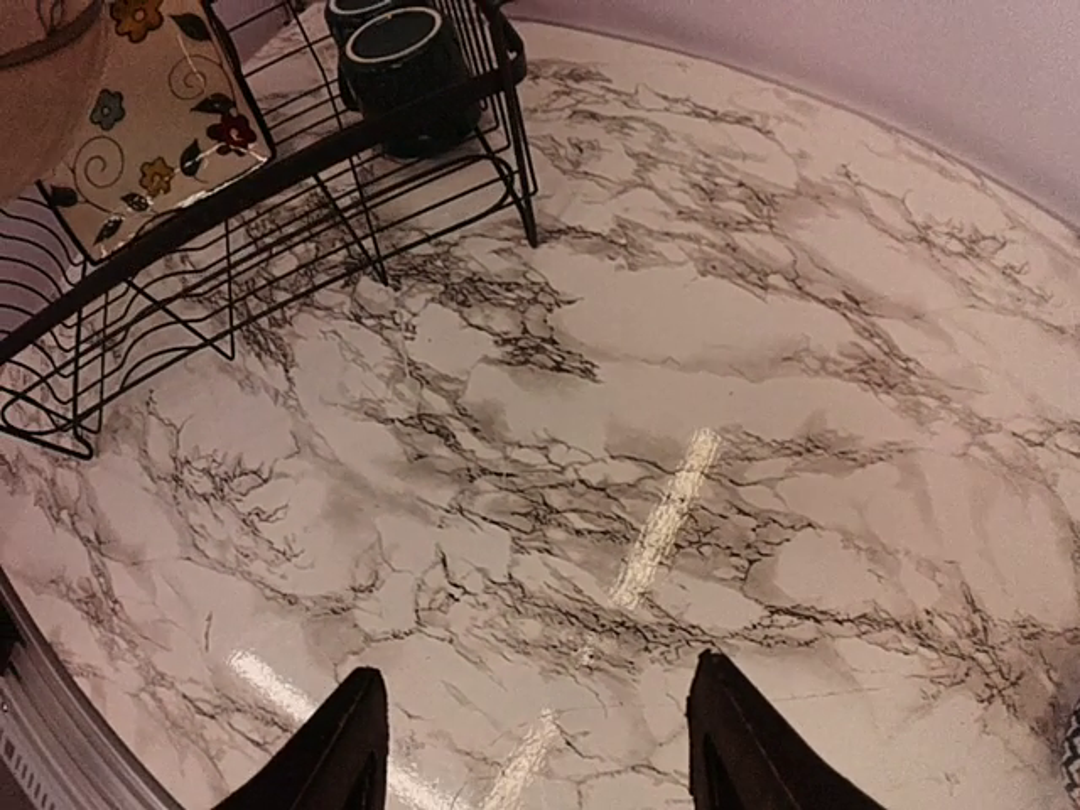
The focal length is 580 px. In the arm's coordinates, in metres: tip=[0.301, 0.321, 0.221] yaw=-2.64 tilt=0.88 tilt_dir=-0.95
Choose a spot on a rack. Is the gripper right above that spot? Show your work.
Rack: pixel (334, 206)
Where the gripper would land: (588, 658)
Gap right in the image ≈ -0.167 m
Gap up in the image ≈ 0.305 m
Image right, in the arm's axes = (cos(yaw), sin(yaw)) = (cos(-2.64), sin(-2.64)) = (-0.877, -0.481)
Image up, in the arm's axes = (-sin(yaw), cos(yaw)) = (0.481, -0.877)
Move = gap right × image right + gap up × image up = -0.167 × (-0.877, -0.481) + 0.305 × (0.481, -0.877) = (0.293, -0.187) m
Target = tip + move = (0.301, 0.321) + (0.293, -0.187) = (0.594, 0.134) m
Length of the move = √(0.293² + (-0.187)²) = 0.348 m
Lined up (within 0.02 m)? 0.348 ≥ 0.02, so no
